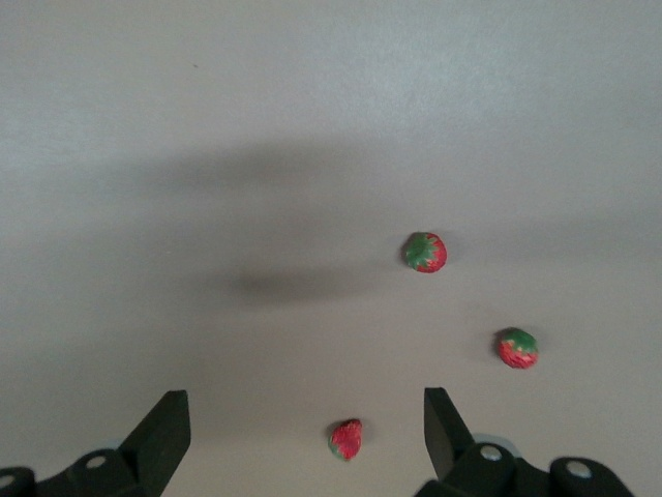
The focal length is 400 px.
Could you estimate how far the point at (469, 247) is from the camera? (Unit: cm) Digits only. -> 33.6
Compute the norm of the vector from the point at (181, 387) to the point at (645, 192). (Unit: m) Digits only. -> 0.443
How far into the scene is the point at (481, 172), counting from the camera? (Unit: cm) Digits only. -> 31.7
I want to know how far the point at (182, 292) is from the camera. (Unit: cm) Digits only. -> 35.6
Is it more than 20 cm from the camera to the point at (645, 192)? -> yes
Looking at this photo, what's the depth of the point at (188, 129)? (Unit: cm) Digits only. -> 31.2
